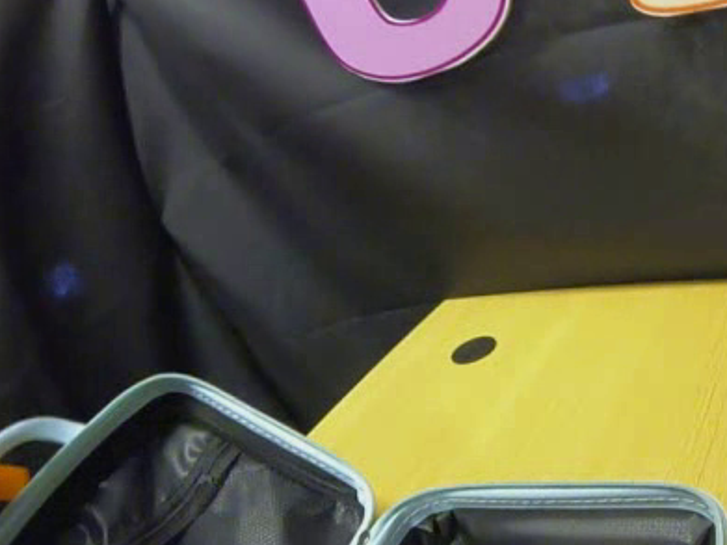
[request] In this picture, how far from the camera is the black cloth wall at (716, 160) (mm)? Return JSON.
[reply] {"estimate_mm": 507}
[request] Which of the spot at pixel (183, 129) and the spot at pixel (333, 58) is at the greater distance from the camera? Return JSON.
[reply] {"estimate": "spot at pixel (183, 129)"}
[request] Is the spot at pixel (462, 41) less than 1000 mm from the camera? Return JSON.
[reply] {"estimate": true}
